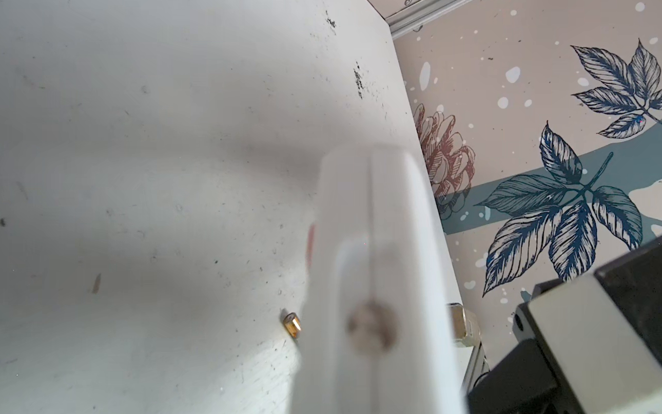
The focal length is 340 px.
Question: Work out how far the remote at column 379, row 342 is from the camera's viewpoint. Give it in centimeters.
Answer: About 7.2 centimeters.

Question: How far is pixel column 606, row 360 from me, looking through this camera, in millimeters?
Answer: About 85 millimeters.

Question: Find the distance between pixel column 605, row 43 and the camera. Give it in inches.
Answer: About 23.8 inches.

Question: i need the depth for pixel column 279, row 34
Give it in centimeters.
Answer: About 36.0 centimeters.

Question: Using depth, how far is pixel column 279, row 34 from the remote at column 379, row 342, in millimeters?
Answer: About 355 millimeters.

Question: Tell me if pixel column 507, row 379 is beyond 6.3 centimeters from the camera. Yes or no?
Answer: Yes.

